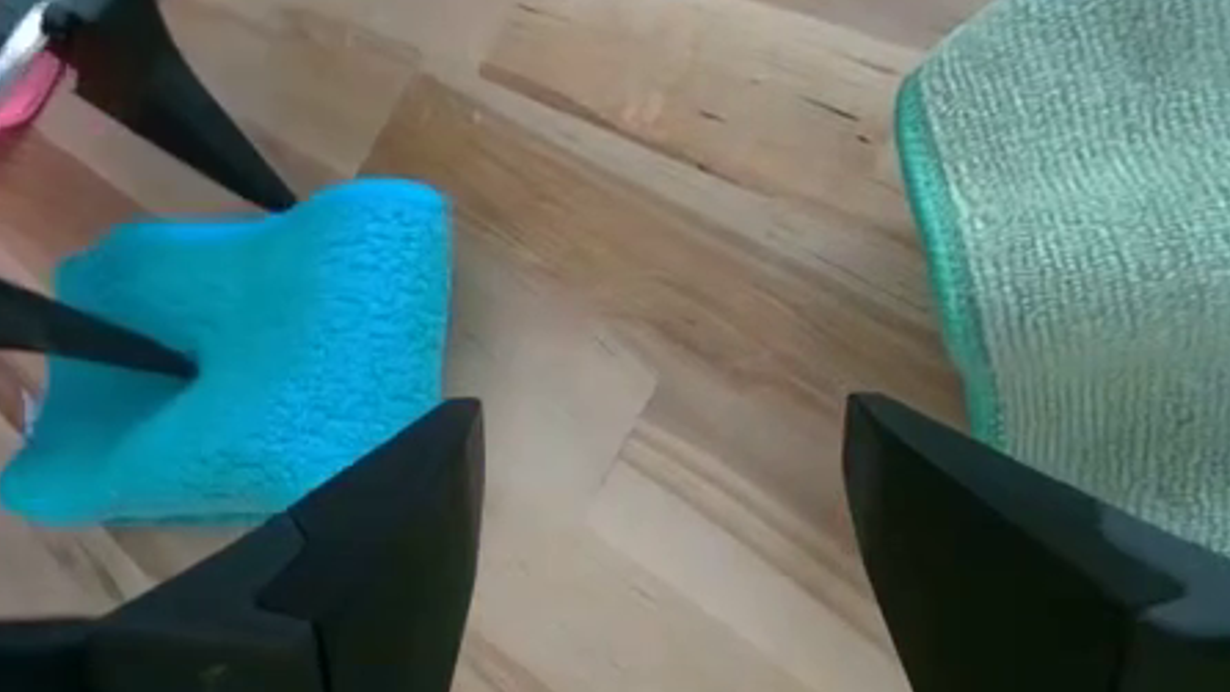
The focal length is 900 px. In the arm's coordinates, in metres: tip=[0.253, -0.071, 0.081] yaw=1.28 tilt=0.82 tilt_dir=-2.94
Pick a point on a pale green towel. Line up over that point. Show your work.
Pale green towel: pixel (1176, 125)
Spot straight below the gripper: (841, 503)
Gap right in the image ≈ 0.067 m
Gap up in the image ≈ 0.054 m
Image right, in the arm's axes = (cos(yaw), sin(yaw)) = (cos(1.28), sin(1.28)) = (0.287, 0.958)
Image up, in the arm's axes = (-sin(yaw), cos(yaw)) = (-0.958, 0.287)
Move = gap right · image right + gap up · image up = 0.067 · (0.287, 0.958) + 0.054 · (-0.958, 0.287) = (-0.033, 0.080) m
Goal = tip + move = (0.253, -0.071) + (-0.033, 0.080) = (0.220, 0.009) m
Length of the move = √((-0.033)² + 0.080²) = 0.087 m
Lined up already (within 0.02 m)? 0.087 ≥ 0.02, so no
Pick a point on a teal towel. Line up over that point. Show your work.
Teal towel: pixel (301, 296)
Spot straight below the gripper: (841, 503)
Gap right in the image ≈ -0.113 m
Gap up in the image ≈ 0.049 m
Image right, in the arm's axes = (cos(yaw), sin(yaw)) = (cos(1.28), sin(1.28)) = (0.287, 0.958)
Image up, in the arm's axes = (-sin(yaw), cos(yaw)) = (-0.958, 0.287)
Move = gap right · image right + gap up · image up = -0.113 · (0.287, 0.958) + 0.049 · (-0.958, 0.287) = (-0.079, -0.094) m
Goal = tip + move = (0.253, -0.071) + (-0.079, -0.094) = (0.174, -0.165) m
Length of the move = √((-0.079)² + (-0.094)²) = 0.123 m
Lined up already (within 0.02 m)? 0.123 ≥ 0.02, so no
